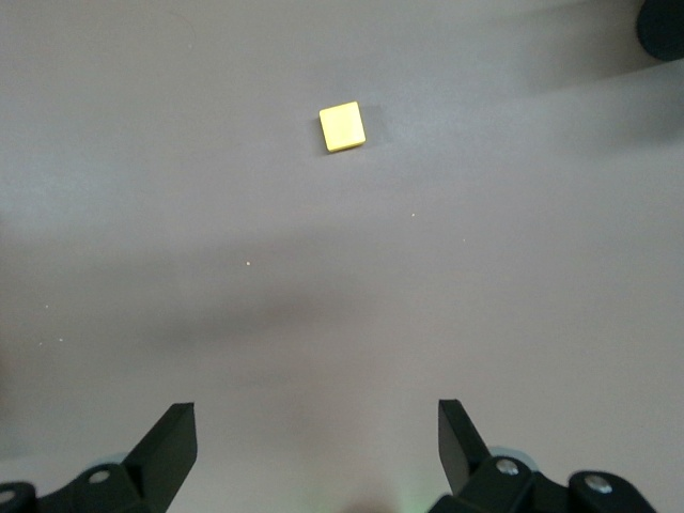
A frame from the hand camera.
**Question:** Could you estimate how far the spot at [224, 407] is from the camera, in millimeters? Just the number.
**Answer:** 641

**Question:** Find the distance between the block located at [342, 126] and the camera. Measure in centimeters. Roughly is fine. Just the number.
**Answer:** 52

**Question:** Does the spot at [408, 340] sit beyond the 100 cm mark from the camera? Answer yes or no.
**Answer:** no

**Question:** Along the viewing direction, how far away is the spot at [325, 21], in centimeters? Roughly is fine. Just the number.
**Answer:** 53

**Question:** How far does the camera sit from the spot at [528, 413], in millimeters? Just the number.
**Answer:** 640

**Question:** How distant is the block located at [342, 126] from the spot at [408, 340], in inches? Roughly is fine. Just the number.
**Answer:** 13

